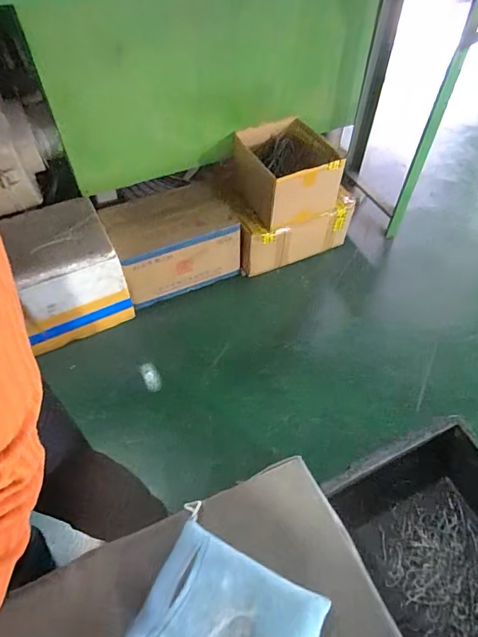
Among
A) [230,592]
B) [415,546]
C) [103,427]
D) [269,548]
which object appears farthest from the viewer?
[103,427]

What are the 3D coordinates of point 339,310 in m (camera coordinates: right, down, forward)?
(0.387, -0.031, 1.625)

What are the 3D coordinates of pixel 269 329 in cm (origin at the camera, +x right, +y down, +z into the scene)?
(11.7, 4.3, 163.0)

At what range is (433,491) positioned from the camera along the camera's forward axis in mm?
653

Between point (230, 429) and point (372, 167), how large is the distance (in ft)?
4.598

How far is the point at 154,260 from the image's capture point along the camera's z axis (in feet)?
4.432

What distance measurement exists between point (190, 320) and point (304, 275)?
1.634 feet

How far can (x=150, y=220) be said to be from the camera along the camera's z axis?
1.445m

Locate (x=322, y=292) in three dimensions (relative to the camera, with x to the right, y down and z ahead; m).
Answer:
(0.331, -0.103, 1.670)

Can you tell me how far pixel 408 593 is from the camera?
57.3 centimetres

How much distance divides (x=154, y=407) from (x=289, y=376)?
0.452 metres

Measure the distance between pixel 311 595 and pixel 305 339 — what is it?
1166mm

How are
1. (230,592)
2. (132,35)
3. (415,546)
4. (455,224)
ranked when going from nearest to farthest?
(230,592) → (415,546) → (132,35) → (455,224)

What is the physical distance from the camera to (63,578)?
0.439 m

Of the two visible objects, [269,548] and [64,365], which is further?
[64,365]

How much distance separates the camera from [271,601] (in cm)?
40.9

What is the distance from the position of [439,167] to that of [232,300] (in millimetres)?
1486

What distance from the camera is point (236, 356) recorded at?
148.0cm

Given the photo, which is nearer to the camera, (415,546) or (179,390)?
(415,546)

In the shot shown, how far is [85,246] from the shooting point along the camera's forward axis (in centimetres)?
120.7

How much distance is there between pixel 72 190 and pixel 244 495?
47.23 inches

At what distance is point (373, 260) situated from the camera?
71.79 inches

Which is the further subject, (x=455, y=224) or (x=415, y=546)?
(x=455, y=224)
